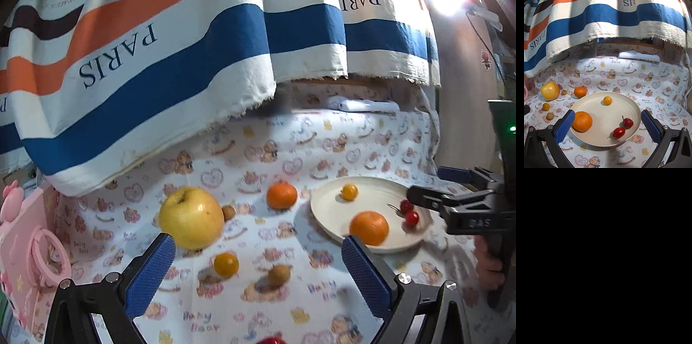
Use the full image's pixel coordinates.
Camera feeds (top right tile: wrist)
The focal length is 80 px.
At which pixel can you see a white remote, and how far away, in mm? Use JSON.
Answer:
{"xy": [639, 58], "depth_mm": 225}

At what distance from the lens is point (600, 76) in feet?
0.90

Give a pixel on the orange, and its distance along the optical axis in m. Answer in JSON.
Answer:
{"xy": [582, 121], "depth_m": 0.148}

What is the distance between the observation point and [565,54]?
1.190 ft

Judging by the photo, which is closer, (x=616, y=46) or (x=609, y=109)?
(x=609, y=109)

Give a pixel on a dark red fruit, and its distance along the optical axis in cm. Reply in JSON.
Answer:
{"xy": [627, 122], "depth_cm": 16.1}

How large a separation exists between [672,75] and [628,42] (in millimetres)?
250

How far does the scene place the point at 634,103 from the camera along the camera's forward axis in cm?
22.3

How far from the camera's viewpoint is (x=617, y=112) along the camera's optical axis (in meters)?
0.22

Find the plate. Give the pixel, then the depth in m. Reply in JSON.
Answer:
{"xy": [608, 140], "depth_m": 0.137}

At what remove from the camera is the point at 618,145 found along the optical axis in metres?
0.13

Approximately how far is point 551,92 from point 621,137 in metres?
0.29

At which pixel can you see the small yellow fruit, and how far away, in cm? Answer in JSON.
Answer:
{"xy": [607, 100], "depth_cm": 24.3}

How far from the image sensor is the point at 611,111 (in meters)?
0.23

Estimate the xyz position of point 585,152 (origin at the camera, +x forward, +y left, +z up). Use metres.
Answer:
(0.112, 0.047, -0.139)

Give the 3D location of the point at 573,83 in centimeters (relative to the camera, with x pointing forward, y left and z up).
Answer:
(30.8, 14.4, 0.4)

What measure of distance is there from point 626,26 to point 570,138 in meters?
0.38

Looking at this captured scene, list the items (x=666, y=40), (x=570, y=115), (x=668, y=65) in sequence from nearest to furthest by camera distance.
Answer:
(x=570, y=115) → (x=666, y=40) → (x=668, y=65)

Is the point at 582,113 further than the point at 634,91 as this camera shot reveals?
No

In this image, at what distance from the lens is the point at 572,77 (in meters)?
0.29

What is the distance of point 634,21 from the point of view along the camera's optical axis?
0.681 feet

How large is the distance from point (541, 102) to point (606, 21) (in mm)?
397

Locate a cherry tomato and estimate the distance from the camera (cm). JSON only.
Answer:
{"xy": [619, 132], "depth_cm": 13.9}
